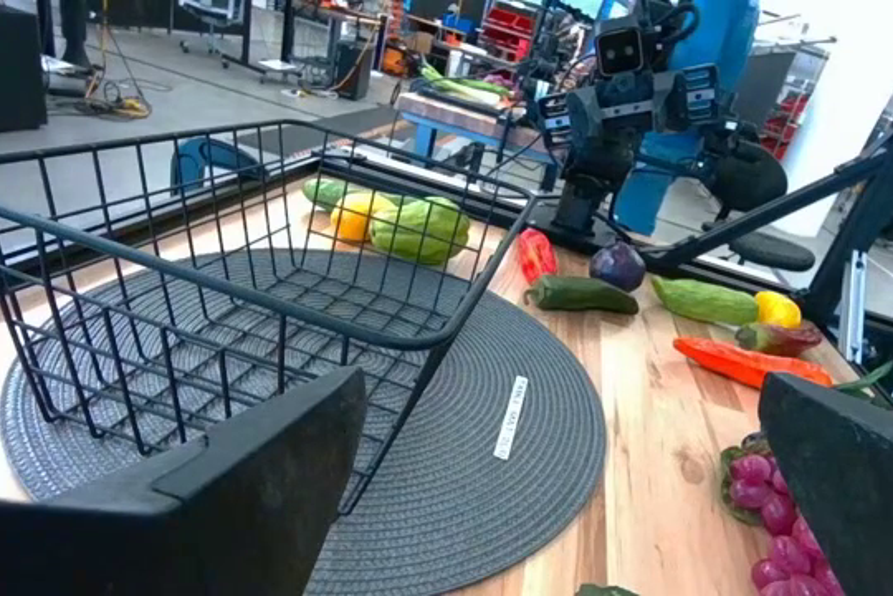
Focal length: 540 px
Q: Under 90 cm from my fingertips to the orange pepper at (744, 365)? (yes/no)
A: yes
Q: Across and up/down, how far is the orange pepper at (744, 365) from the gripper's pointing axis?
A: right by 19.5 cm, down by 17.2 cm
